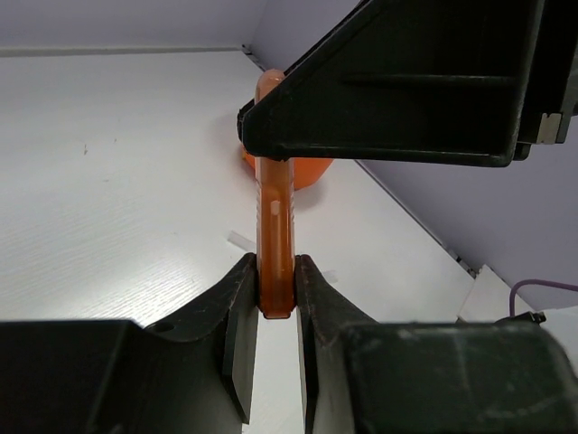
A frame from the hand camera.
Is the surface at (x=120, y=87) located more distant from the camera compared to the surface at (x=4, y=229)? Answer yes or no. yes
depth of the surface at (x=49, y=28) 20.9 inches
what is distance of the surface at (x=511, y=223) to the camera 25.8 inches
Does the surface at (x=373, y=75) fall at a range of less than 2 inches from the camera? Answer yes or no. no
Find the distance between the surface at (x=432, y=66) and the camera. 4.1 inches
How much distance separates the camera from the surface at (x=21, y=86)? 18.0 inches
